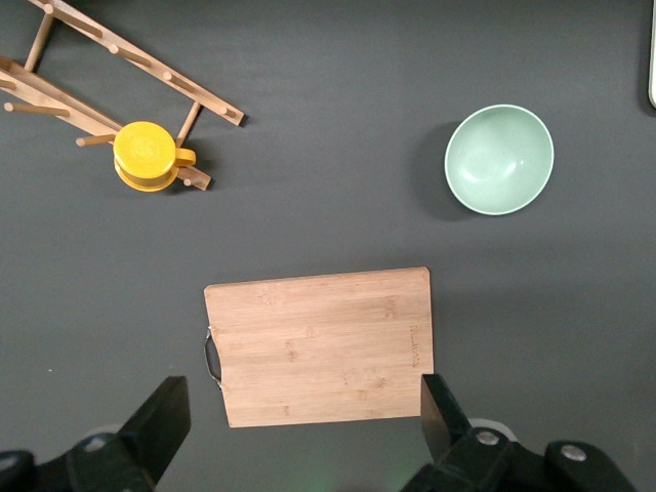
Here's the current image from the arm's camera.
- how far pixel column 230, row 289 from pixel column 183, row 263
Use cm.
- 8.0 cm
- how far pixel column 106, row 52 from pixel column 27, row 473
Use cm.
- 58.5 cm
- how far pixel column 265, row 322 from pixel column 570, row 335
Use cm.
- 45.9 cm
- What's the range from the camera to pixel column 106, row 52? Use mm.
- 529 mm
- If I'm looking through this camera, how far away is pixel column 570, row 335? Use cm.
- 59.4 cm
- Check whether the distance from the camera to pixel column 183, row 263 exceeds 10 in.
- yes
